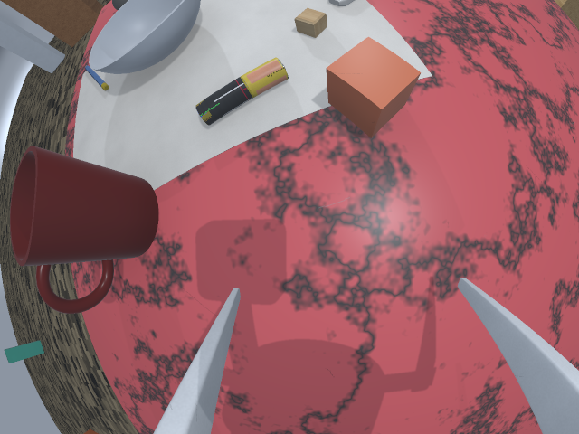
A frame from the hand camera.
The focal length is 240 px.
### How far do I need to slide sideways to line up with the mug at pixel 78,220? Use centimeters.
left: 14.4 centimeters

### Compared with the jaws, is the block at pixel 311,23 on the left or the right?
left

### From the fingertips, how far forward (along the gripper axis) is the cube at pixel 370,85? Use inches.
1.5 inches

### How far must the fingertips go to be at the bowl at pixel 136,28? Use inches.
13.1 inches

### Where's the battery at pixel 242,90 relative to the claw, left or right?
left

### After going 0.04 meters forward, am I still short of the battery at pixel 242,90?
yes

